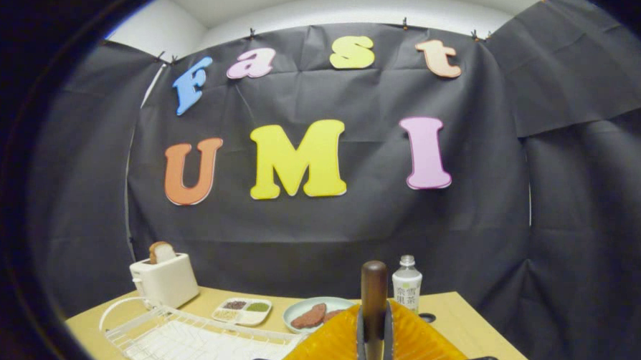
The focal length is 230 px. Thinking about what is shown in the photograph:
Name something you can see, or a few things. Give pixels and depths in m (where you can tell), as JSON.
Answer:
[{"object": "cream toaster", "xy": [165, 280]}, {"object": "dark brown spoon handle", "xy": [373, 286], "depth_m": 0.098}, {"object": "ribbed orange basket", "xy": [423, 340], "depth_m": 0.064}, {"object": "tan table", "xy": [484, 336], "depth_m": 0.279}, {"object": "white wire dish rack", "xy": [196, 351]}]

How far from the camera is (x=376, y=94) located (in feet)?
2.712

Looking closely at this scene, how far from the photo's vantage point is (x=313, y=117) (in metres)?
0.840

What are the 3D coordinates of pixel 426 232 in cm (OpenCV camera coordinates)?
(35.3, 20.0, 69.4)

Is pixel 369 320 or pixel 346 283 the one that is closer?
pixel 369 320

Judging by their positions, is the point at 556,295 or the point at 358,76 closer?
the point at 556,295

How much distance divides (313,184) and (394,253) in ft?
1.260

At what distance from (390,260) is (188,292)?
696 millimetres

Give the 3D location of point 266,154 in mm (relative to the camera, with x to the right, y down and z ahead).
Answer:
(-204, -113, 842)

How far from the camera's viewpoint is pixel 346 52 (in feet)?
2.878

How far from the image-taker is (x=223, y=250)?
80.3 cm

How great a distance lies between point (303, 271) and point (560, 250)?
922 mm

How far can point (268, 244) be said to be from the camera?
78.1 cm

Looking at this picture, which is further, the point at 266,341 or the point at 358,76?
the point at 358,76

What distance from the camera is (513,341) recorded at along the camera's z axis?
461 millimetres

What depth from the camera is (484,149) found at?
2.300 feet

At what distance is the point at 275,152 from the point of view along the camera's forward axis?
838mm

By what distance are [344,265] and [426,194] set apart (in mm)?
395
